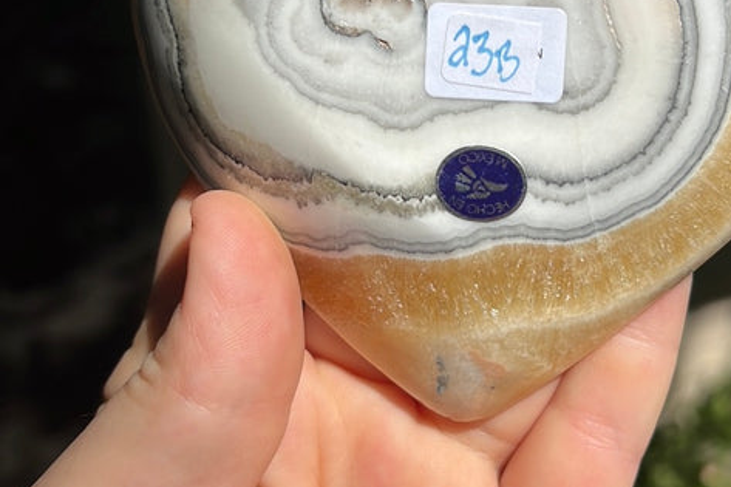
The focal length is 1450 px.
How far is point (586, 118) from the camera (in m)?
0.26
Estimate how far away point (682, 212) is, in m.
0.27
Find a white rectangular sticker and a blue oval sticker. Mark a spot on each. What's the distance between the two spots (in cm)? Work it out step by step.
White rectangular sticker: pixel (495, 53), depth ≈ 26.1 cm
Blue oval sticker: pixel (481, 183), depth ≈ 26.3 cm
Gap in the image plane ≈ 2.4 cm
Depth gap = 26.3 − 26.1 = 0.2 cm
Total distance = √(gap in the image plane² + depth gap²) = √(2.4² + 0.2²) = 2.4 cm
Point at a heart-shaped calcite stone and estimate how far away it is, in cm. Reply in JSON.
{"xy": [495, 67], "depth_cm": 26.1}
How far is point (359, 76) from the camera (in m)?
0.26
